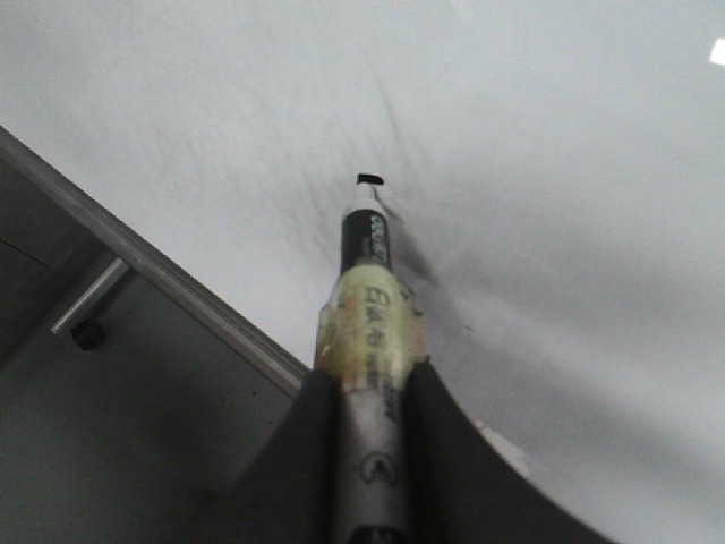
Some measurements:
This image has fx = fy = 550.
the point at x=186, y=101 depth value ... 0.229m
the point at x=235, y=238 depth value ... 0.243m
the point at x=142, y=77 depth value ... 0.239m
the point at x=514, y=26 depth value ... 0.144m
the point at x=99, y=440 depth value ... 1.153m
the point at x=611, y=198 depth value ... 0.145m
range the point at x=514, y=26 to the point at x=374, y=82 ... 0.047m
